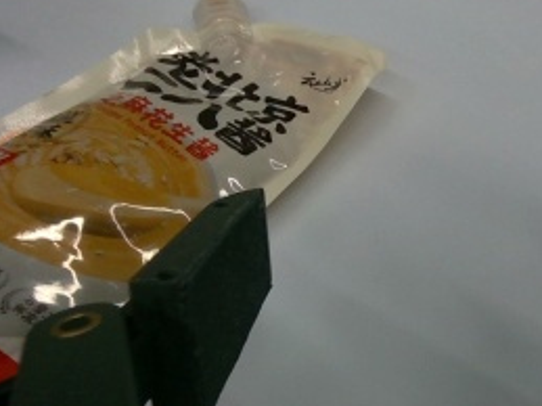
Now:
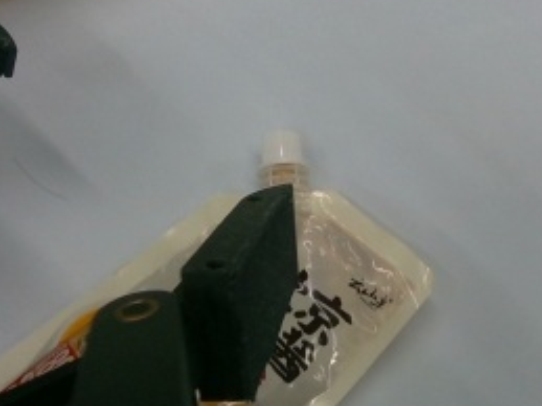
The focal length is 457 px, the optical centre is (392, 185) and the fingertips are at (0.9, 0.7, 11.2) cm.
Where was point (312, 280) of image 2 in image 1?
[263, 89]
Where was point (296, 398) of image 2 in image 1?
[256, 171]
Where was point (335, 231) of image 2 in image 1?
[280, 45]
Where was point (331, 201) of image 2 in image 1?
[273, 28]
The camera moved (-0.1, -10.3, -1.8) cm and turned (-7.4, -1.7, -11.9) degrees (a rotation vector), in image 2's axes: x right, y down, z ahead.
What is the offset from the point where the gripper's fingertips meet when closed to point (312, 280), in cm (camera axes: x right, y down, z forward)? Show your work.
In image 1: (263, 89)
Lens distortion: small
With the camera's turn undone = (263, 89) rotated by (7.4, 1.7, 11.9) degrees = (302, 2)
Shift in y = 2 - 280 = -278 px
Pixels from centre = 2 - 185 = -183 px
Depth = (focal length · move down - pixels from centre · move ahead) / shift = (457 · (-10.3) - (-183) · (-1.8)) / (-278) = (-4707.1 - 329.4) / (-278) = -5036.5 / (-278) = 18.1 cm
Right of the camera = (x - centre x) · depth / focal length = (312 - 392) · 18.1 / 457 = -3.2 cm
Down from the camera = (y - centre y) · depth / focal length = (280 - 185) · 18.1 / 457 = 3.8 cm
Offset = (right, down, depth) - fingertips = (-3.2, 3.8, 18.1) - (0.9, 0.7, 11.2) = (-4.1, 3.1, 6.9) cm
Would the fingertips close on that exact spot? no
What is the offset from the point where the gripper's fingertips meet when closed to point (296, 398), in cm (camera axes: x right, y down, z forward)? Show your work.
In image 1: (256, 171)
Lens distortion: small
With the camera's turn undone = (256, 171) rotated by (7.4, 1.7, 11.9) degrees = (280, 85)
Shift in y = 85 - 398 = -313 px
Pixels from centre = 85 - 185 = -100 px
Depth = (focal length · move down - pixels from centre · move ahead) / shift = (457 · (-10.3) - (-100) · (-1.8)) / (-313) = (-4707.1 - 180) / (-313) = -4887.1 / (-313) = 15.6 cm
Right of the camera = (x - centre x) · depth / focal length = (296 - 392) · 15.6 / 457 = -3.3 cm
Down from the camera = (y - centre y) · depth / focal length = (398 - 185) · 15.6 / 457 = 7.3 cm
Offset = (right, down, depth) - fingertips = (-3.3, 7.3, 15.6) - (0.9, 0.7, 11.2) = (-4.2, 6.6, 4.4) cm
Would the fingertips close on that exact spot? no
